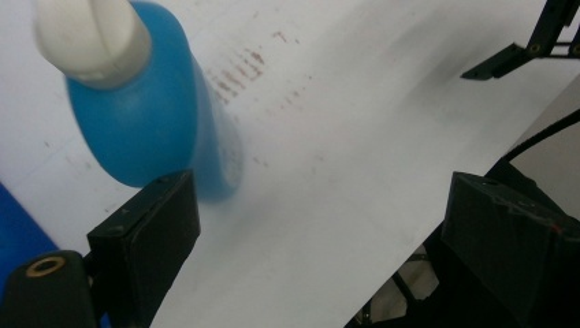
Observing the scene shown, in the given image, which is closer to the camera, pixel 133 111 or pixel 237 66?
pixel 133 111

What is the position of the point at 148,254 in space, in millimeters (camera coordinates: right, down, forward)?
(-33, 21, 69)

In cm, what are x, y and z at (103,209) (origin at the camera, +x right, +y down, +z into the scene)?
(-17.2, 4.2, 27.1)

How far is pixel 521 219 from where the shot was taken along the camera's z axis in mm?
66

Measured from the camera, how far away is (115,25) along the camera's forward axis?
0.094 metres

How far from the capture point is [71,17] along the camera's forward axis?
0.089 m

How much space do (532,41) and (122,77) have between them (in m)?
0.252

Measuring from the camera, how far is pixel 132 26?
0.098m

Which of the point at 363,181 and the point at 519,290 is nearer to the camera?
the point at 519,290

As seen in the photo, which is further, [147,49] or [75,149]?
[75,149]

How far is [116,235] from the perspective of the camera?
0.061 metres

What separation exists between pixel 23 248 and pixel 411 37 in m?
0.397

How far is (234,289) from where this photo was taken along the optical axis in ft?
0.872

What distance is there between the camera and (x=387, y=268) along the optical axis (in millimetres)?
273

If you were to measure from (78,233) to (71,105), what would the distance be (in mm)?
202

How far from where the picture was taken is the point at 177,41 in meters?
0.124

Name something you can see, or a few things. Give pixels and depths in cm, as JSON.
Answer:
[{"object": "blue bottle", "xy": [149, 116], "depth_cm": 11.5}, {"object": "white cap", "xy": [92, 37], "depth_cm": 9.1}, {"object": "white sheet", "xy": [328, 137], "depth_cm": 29.0}]

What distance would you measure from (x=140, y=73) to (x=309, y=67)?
0.707 feet
